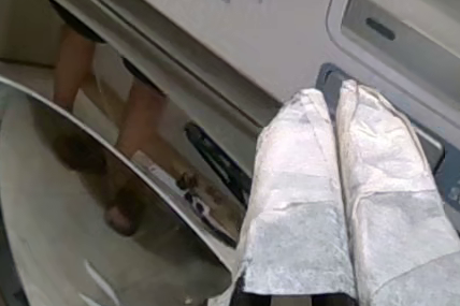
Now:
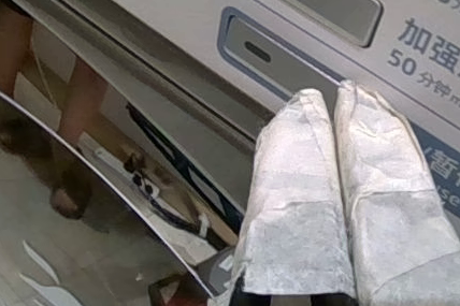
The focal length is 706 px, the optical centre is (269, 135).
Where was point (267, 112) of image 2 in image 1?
hidden
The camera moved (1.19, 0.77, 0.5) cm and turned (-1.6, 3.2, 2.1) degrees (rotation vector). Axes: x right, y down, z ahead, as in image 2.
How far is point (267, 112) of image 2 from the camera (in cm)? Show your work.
Same point in image 1: hidden, so can't triangulate
Depth ≈ 14.8 cm
